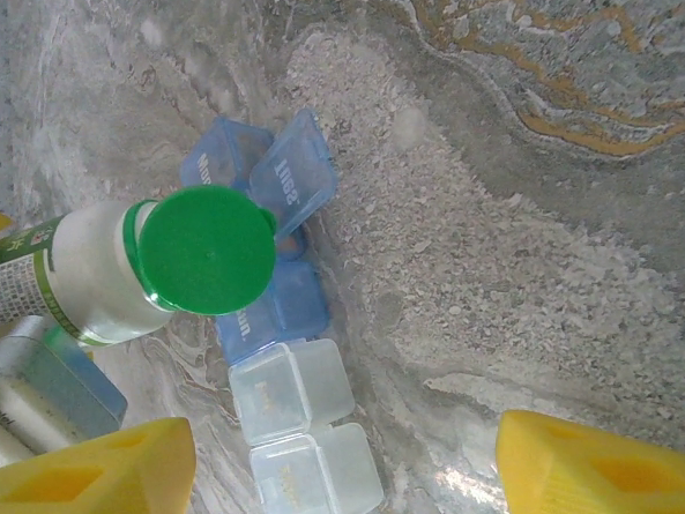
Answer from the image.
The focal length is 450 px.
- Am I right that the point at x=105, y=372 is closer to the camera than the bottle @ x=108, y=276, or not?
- No.
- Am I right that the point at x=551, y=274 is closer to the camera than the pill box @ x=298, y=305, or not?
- Yes.
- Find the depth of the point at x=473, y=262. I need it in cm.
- Roughly 11.8cm.
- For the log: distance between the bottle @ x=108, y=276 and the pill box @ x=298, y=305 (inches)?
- The distance is about 2.3in.
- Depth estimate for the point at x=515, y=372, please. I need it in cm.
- Around 11.1cm.
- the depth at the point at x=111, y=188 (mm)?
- 312mm or so.
